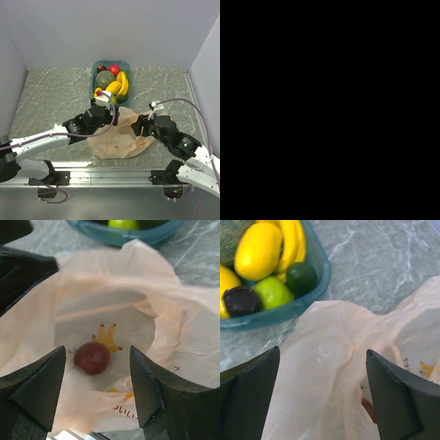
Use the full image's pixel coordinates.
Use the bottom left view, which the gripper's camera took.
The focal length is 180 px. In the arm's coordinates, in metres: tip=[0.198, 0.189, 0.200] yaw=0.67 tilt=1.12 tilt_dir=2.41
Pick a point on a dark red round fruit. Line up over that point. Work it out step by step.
Dark red round fruit: at (91, 358)
Where the gripper would land: (134, 361)
Gap right in the image ~ -0.070 m
Gap up in the image ~ 0.005 m
Image right, in the arm's axes = (cos(yaw), sin(yaw)) = (cos(0.67), sin(0.67)) = (0.784, 0.621)
Image up, in the arm's axes = (-sin(yaw), cos(yaw)) = (-0.621, 0.784)
Move = gap right * image right + gap up * image up = -0.070 * (0.784, 0.621) + 0.005 * (-0.621, 0.784) = (-0.058, -0.040) m
Goal = tip + move = (0.198, 0.189) + (-0.058, -0.040) = (0.140, 0.149) m
Distance to move = sqrt((-0.058)**2 + (-0.040)**2) = 0.070 m
Lined up before moving (within 0.02 m)? 0.070 >= 0.02, so no
